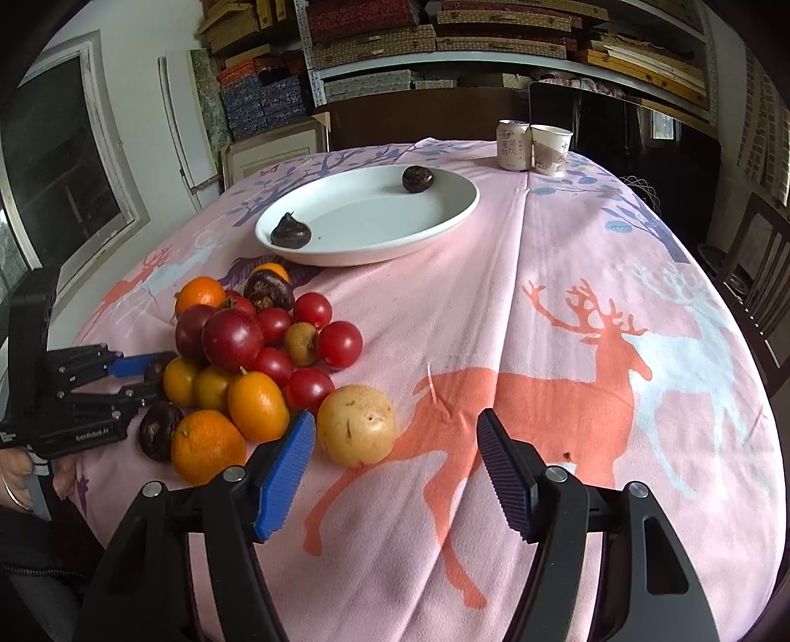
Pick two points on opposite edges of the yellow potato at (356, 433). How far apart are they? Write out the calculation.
Real span ≈ 4.1 cm
Opposite edges: (356, 384), (356, 467)
Apparent span = 467 - 384 = 83 px
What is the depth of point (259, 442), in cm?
15.4
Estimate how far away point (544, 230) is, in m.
0.284
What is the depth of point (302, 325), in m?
0.197
